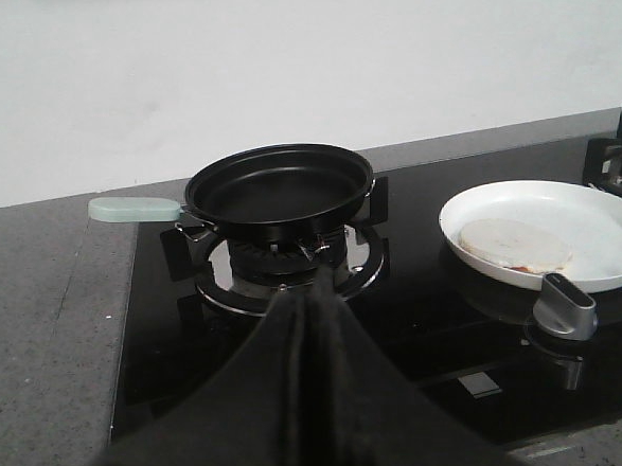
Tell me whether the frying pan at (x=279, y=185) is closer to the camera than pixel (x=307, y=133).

Yes

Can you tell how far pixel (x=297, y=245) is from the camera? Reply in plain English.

It's about 424 mm away.

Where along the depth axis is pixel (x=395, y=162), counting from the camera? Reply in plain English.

716 mm, roughly.

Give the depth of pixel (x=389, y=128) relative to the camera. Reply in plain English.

It's about 763 mm away.

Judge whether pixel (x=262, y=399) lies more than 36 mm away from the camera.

Yes

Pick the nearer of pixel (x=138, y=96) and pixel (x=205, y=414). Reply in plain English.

Pixel (x=205, y=414).

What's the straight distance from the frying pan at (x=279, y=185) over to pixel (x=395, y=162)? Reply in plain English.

I get 254 mm.

